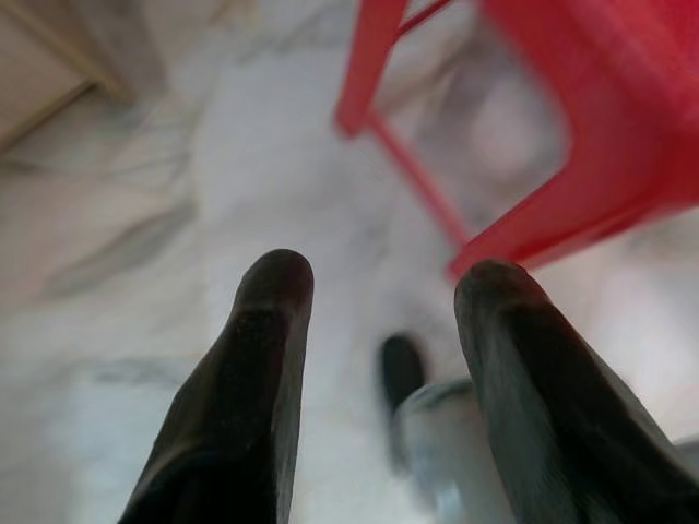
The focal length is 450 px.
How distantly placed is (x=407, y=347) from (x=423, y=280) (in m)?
0.096

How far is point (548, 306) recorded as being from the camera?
0.079m

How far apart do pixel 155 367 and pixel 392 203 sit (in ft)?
1.335

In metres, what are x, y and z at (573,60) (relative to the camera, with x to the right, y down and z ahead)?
(0.112, -0.100, 0.223)

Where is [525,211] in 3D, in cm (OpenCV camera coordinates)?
(14.2, -3.8, 36.3)

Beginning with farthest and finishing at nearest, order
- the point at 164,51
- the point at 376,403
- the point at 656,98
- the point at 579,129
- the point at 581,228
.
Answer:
the point at 164,51 → the point at 376,403 → the point at 581,228 → the point at 579,129 → the point at 656,98

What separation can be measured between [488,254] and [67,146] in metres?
0.751

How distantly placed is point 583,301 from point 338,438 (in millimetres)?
391

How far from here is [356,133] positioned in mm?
624

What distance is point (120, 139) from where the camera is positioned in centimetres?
74.7

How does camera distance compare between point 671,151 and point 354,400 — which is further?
point 354,400

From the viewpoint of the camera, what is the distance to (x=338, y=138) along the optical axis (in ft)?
2.120

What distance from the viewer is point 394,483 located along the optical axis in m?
0.592

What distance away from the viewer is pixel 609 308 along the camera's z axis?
623 millimetres

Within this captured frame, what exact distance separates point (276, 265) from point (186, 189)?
2.062 ft

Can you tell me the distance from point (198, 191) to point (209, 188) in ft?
0.060

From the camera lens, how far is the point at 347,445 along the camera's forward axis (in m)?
0.597

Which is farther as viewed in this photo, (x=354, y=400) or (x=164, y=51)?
(x=164, y=51)

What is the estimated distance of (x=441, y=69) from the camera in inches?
25.66

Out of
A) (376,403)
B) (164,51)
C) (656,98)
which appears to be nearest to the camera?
(656,98)

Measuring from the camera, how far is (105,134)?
2.497ft

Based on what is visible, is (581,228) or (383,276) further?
(383,276)

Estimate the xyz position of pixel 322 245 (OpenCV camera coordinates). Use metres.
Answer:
(-0.042, -0.018, 0.627)
